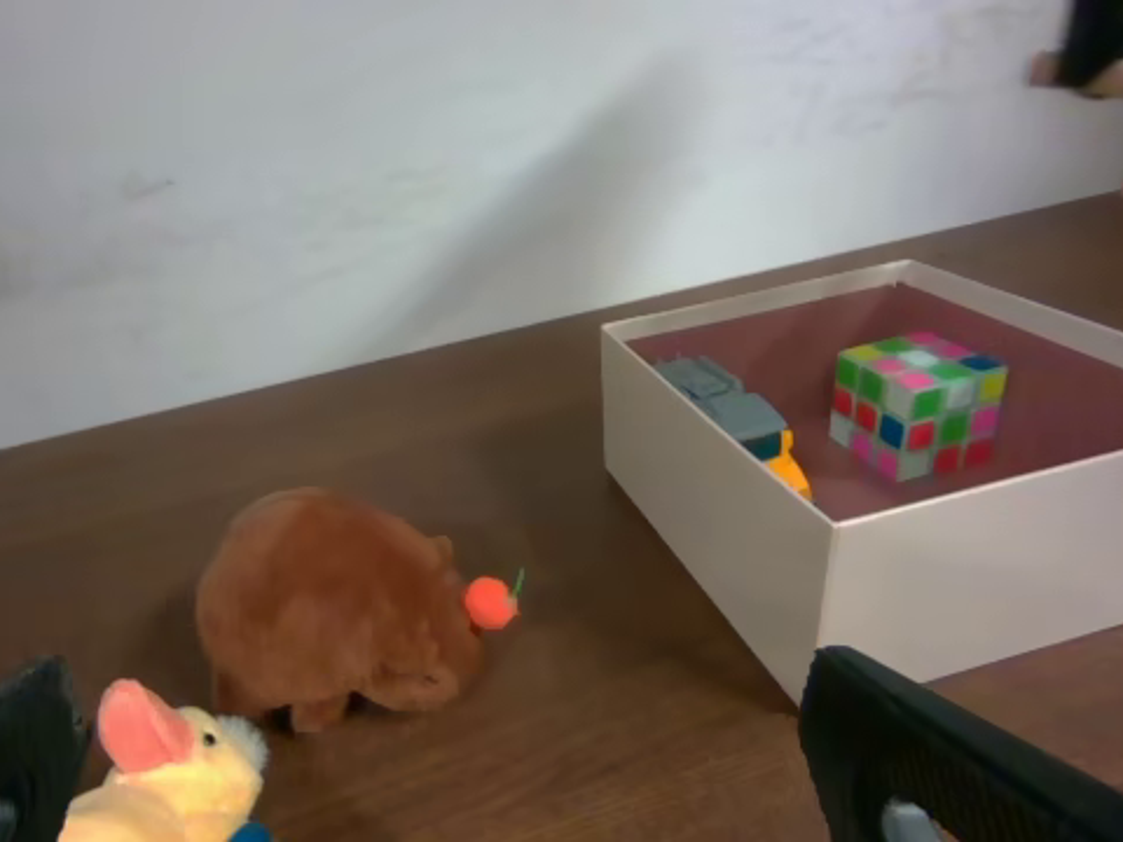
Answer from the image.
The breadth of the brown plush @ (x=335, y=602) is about 11.3 cm.
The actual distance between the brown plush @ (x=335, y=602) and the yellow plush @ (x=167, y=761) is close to 7.6 cm.
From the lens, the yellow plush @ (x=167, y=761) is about 24.7 cm away.
